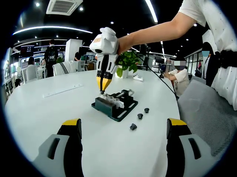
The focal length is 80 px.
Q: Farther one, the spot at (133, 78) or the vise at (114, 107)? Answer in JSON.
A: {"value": "spot at (133, 78)"}
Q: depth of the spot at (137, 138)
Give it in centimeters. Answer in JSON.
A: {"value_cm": 16.6}
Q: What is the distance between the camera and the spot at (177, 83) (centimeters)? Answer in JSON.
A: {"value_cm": 93.1}
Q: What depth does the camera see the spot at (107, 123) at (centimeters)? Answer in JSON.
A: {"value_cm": 21.2}
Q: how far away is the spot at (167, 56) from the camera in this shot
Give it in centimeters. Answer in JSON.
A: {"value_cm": 477.9}
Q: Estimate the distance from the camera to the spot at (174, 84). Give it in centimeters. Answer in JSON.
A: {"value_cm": 99.1}
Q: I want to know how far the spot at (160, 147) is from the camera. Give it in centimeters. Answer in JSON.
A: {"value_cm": 12.9}
